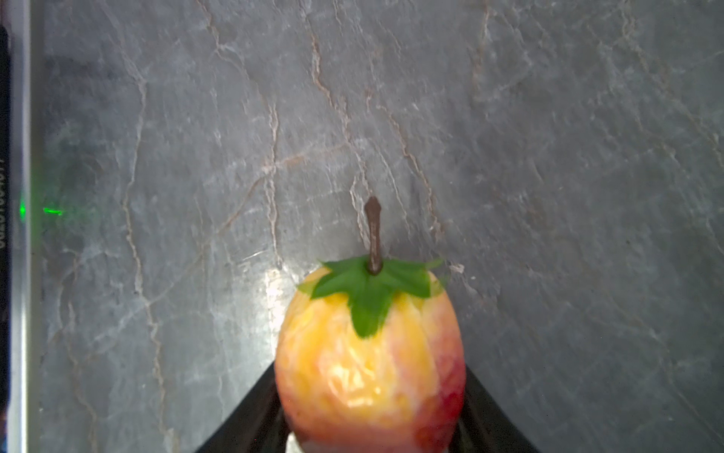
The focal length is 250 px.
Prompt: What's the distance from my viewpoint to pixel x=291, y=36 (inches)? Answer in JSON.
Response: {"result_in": 5.2}

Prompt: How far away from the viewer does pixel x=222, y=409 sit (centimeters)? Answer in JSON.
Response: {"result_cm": 10.8}

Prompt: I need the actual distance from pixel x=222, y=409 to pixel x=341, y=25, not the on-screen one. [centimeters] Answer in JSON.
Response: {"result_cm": 17.8}

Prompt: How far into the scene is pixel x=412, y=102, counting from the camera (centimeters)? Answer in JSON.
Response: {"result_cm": 12.2}

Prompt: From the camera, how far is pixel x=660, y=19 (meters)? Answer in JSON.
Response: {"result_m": 0.120}

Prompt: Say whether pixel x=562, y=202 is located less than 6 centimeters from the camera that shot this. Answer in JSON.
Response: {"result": false}

